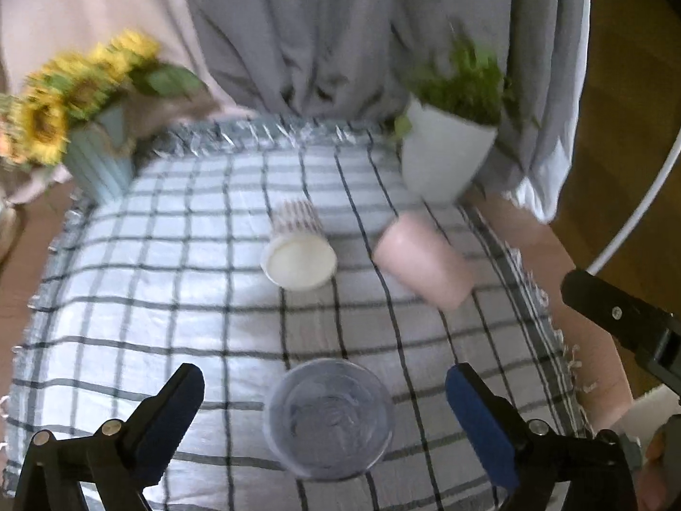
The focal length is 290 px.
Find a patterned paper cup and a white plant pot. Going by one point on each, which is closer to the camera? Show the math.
Patterned paper cup: pixel (300, 260), depth ≈ 28.7 cm
White plant pot: pixel (446, 148), depth ≈ 34.7 cm
Comparison: 28.7 < 34.7
Answer: patterned paper cup
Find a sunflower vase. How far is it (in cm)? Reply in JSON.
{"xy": [97, 159], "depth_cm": 30.9}
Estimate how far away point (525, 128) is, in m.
0.346
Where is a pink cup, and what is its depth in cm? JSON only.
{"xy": [412, 252], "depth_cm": 28.6}
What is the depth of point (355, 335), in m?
0.287
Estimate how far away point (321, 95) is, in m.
0.451
